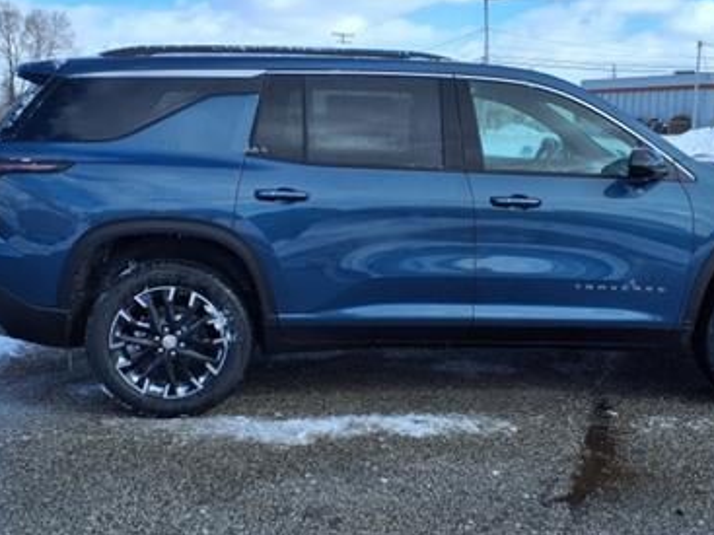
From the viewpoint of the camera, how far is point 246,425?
4.93 metres

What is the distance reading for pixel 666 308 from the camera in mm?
4868

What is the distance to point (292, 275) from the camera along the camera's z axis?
489 centimetres

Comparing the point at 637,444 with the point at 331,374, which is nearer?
the point at 637,444

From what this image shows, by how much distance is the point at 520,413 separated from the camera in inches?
197

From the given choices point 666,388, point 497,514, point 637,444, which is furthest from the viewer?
point 666,388

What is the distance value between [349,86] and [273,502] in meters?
2.16

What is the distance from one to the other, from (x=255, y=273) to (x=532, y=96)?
1696 mm

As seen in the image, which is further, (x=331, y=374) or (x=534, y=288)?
(x=331, y=374)

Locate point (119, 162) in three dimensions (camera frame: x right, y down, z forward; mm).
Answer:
(-1175, -523, 4888)

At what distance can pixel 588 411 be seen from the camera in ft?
16.5

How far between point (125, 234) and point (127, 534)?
1.67 m

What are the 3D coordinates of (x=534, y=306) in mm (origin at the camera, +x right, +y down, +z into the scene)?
(912, 200, 4908)

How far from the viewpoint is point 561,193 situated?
4811 mm

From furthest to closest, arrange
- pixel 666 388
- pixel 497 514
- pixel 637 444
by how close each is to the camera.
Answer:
pixel 666 388
pixel 637 444
pixel 497 514

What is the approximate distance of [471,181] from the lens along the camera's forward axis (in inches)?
191

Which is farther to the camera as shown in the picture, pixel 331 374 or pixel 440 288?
pixel 331 374

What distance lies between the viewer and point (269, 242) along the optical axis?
16.0ft

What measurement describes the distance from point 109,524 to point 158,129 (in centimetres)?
202

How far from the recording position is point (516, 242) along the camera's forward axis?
4.83 metres

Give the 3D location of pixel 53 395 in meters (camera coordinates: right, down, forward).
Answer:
(-1.68, 0.71, 5.49)

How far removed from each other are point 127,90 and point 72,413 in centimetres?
171

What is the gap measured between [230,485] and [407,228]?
1530 millimetres
